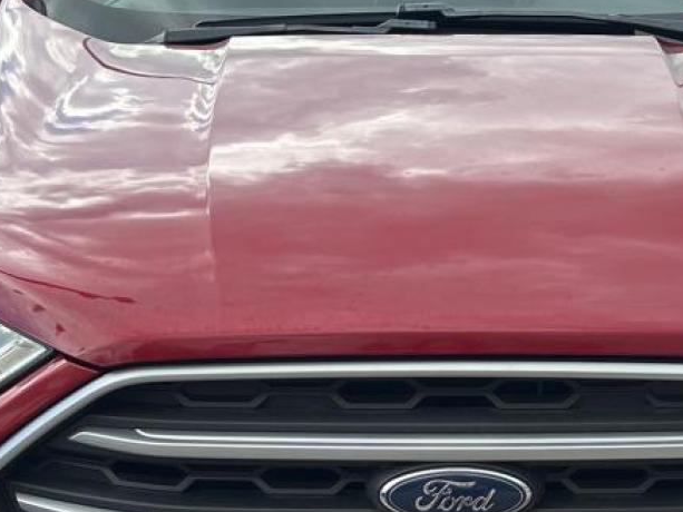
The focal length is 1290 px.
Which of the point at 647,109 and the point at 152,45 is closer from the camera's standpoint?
the point at 647,109

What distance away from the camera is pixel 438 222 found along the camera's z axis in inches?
59.7

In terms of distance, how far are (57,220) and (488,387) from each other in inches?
22.5

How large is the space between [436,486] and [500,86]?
2.51 feet

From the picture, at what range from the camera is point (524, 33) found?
2236 mm

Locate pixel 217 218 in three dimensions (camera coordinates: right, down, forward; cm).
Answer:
(-15, -4, 156)

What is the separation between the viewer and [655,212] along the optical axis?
60.3 inches

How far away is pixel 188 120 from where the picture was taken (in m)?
1.84

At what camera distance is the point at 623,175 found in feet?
5.32

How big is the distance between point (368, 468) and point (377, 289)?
195 millimetres

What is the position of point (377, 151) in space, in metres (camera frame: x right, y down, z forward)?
(0.05, -0.13, 1.70)

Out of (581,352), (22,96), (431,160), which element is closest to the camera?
(581,352)

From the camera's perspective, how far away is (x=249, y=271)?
145 cm

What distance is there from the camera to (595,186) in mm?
1597

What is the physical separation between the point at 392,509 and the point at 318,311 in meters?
0.23

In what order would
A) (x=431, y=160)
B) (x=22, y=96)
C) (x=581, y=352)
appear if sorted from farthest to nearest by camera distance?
(x=22, y=96), (x=431, y=160), (x=581, y=352)

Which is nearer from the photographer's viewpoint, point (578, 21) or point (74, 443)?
point (74, 443)

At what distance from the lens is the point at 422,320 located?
137 cm

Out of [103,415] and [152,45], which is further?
[152,45]

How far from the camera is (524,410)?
1.38 m

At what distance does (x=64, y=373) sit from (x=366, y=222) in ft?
1.26

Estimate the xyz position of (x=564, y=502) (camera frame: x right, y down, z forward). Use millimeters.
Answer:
(247, 273, 1402)

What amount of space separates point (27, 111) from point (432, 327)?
851 mm
